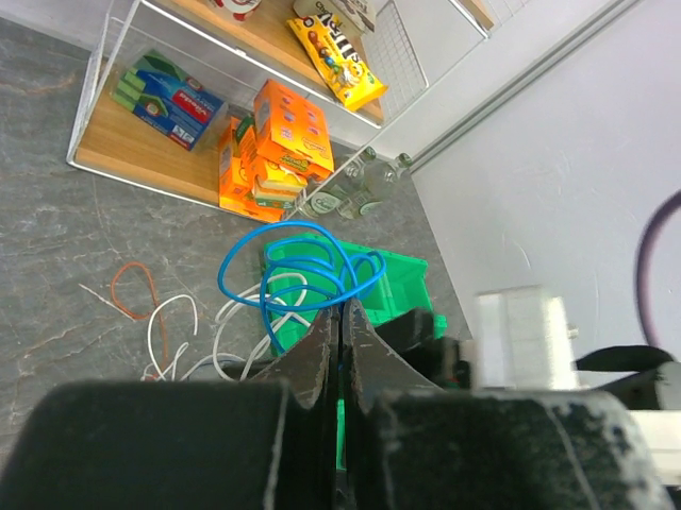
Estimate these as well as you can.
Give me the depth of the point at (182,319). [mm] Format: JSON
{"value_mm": 501}

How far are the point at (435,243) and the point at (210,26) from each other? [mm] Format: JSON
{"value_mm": 738}

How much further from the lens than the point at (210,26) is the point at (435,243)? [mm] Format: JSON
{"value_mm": 626}

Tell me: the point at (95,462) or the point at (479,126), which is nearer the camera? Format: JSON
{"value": "point at (95,462)"}

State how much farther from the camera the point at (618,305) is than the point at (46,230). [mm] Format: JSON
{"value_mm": 323}

